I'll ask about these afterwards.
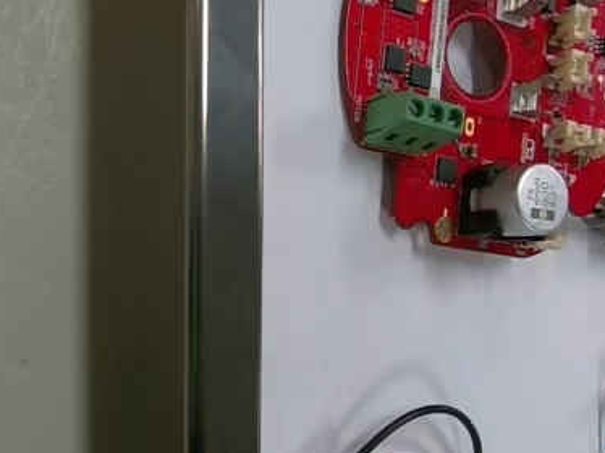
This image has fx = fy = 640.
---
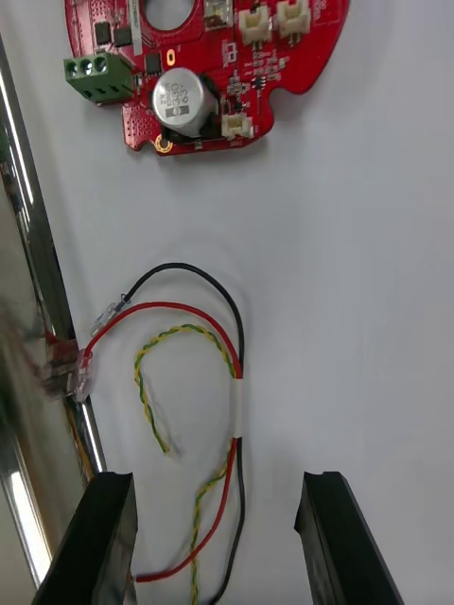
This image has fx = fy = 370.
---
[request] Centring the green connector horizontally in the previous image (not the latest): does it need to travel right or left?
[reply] Left.
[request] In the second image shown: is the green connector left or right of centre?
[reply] Left.
